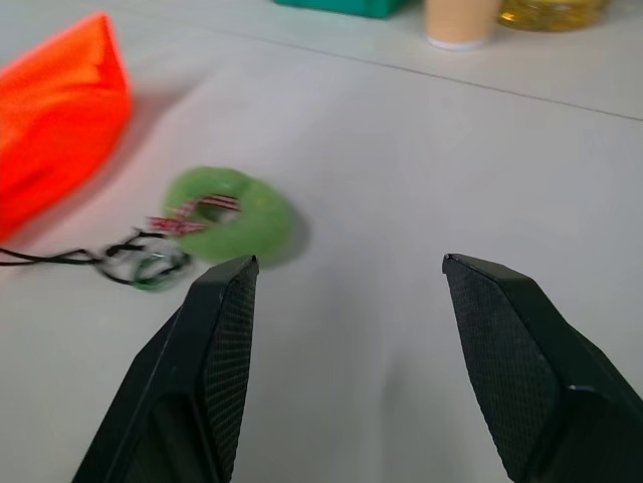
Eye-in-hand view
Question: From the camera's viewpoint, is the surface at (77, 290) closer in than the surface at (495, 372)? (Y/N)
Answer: N

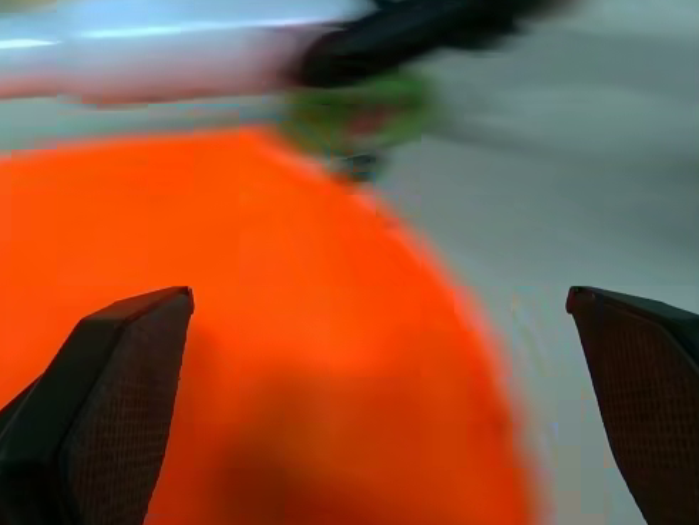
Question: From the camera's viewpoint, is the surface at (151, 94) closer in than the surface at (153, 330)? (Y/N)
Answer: N

